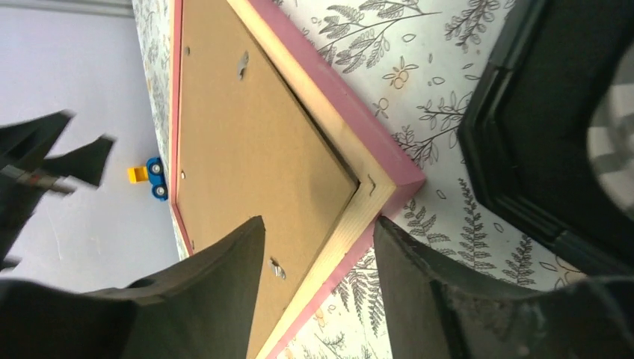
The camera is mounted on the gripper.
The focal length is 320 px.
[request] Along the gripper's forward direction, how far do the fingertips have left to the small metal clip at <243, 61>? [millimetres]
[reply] 143 mm
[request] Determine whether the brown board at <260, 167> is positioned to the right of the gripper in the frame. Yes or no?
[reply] no
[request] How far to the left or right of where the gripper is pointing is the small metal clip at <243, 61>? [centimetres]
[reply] 5.7 cm to the left
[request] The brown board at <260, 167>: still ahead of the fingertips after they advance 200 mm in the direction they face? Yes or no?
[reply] no
